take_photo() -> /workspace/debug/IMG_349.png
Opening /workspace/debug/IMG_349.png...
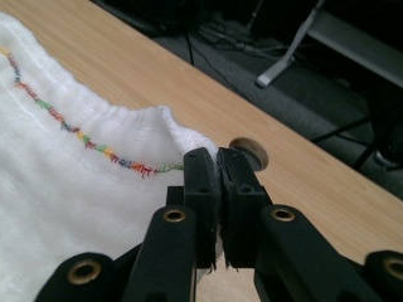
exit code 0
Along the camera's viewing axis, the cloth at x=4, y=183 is 0.183 m out.
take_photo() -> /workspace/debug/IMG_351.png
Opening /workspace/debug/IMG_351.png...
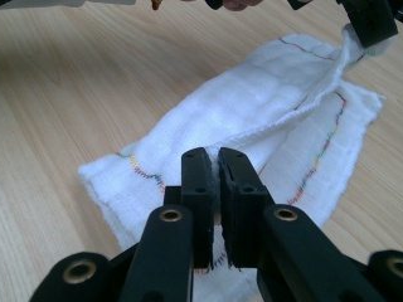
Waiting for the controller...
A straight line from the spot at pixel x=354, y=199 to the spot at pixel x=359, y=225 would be 0.022 m long.
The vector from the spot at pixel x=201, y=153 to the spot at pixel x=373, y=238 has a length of 0.165 m.
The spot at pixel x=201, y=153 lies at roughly 0.109 m from the camera.
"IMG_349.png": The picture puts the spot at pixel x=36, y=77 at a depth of 0.196 m.
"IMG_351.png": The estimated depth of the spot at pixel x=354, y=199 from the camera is 0.217 m.
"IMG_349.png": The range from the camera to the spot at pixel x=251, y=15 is 1.933 m.
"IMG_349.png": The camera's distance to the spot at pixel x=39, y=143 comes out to 0.180 m.
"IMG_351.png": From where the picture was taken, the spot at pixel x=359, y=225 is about 0.204 m away.
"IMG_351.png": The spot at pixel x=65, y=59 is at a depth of 0.251 m.
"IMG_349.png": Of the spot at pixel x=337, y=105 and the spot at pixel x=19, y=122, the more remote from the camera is the spot at pixel x=337, y=105.
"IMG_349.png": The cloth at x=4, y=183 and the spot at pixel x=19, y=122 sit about 0.043 m from each other.
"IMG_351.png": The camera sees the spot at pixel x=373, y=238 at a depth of 0.200 m.
